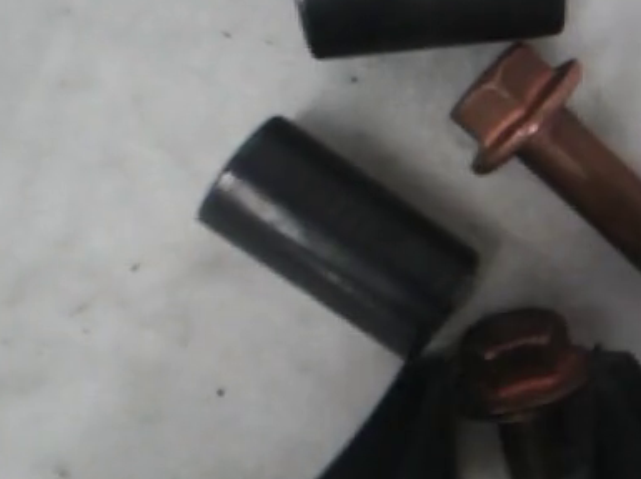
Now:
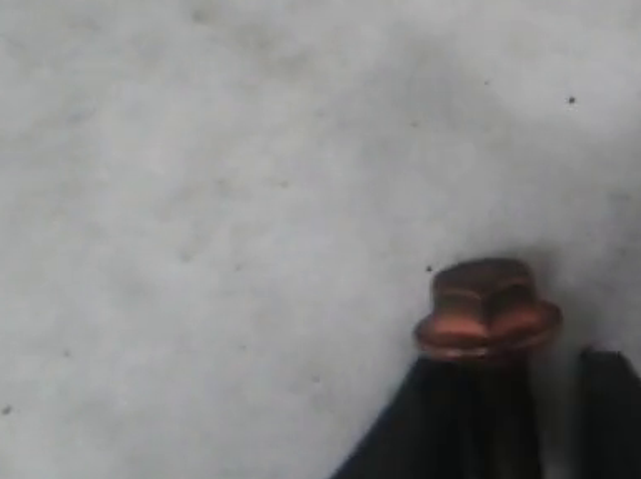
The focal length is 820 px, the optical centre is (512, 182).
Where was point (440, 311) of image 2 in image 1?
moved
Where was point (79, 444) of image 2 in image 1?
out of view
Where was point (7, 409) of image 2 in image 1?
out of view
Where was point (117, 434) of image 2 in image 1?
out of view
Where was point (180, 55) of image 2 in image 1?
out of view
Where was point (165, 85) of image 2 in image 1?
out of view
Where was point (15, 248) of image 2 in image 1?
out of view
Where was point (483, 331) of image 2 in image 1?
moved
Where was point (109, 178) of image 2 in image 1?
out of view
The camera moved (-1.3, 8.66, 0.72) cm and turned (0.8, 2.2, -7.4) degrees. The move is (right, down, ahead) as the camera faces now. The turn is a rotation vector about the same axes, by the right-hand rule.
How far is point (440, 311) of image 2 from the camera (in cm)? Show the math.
In image 1: it moved, so can't triangulate
Depth ≈ 11.2 cm
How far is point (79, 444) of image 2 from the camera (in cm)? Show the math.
In image 1: out of view, so can't triangulate
Depth ≈ 12.0 cm
